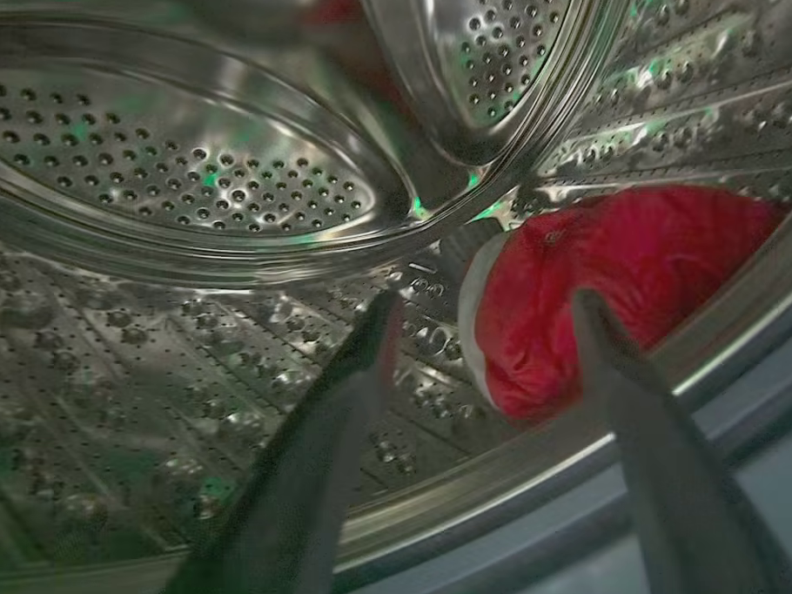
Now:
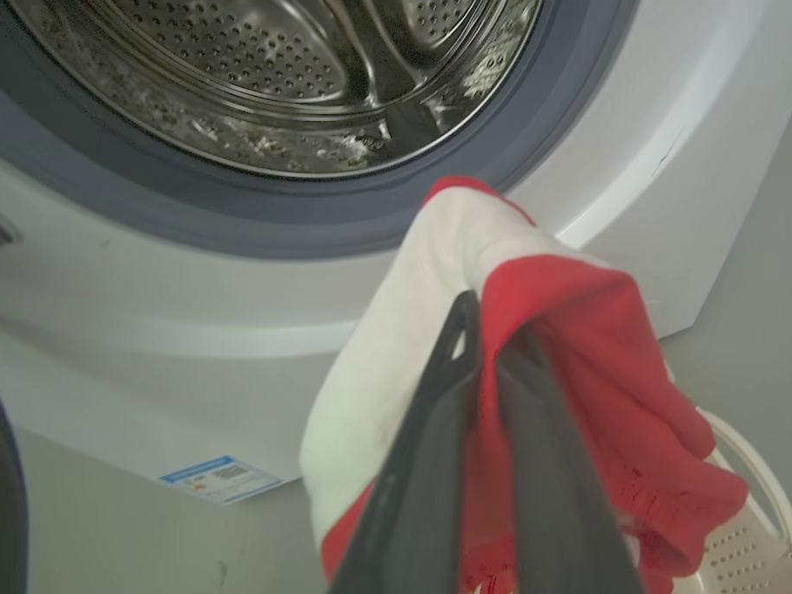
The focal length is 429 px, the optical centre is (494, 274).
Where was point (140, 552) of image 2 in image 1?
out of view
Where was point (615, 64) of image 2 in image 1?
out of view
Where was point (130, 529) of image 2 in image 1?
out of view
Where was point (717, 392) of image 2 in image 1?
out of view
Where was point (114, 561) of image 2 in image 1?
out of view
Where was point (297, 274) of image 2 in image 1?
out of view
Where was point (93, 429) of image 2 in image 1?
out of view
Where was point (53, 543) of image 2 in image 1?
out of view
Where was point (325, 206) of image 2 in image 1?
out of view
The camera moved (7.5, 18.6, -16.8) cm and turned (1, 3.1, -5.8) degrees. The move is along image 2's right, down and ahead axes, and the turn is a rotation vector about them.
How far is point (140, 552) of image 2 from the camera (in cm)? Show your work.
In image 1: out of view, so can't triangulate
Estimated depth ≈ 48.9 cm
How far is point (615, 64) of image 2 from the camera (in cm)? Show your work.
In image 1: out of view, so can't triangulate
Estimated depth ≈ 26.0 cm
